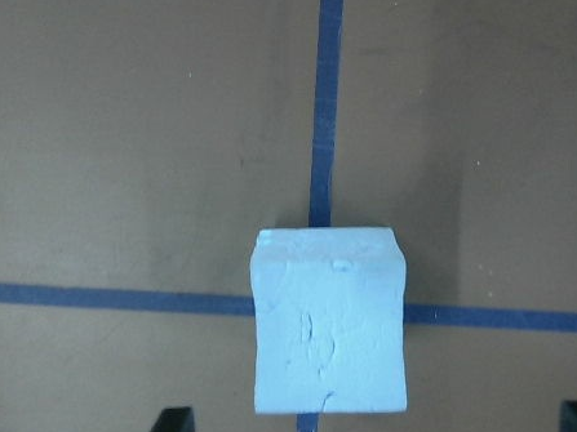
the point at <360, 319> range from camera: 22 centimeters.
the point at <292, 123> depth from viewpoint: 26 centimeters.
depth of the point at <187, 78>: 26 centimeters.
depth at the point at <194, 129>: 27 centimeters.
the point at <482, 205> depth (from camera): 27 centimeters.
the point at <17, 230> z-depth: 28 centimeters.
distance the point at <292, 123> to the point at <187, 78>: 5 centimeters.
